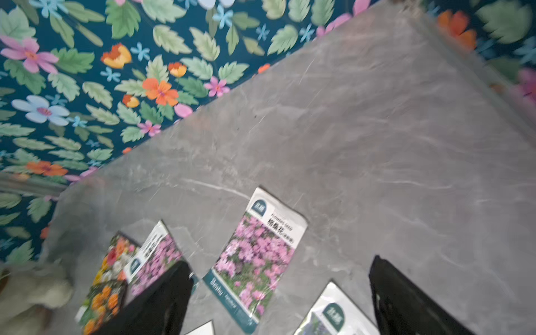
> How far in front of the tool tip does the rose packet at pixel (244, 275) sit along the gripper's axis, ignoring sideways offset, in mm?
about 132 millimeters
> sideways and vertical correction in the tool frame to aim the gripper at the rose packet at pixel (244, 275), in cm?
left: 5.1 centimeters; down: 19.3 centimeters
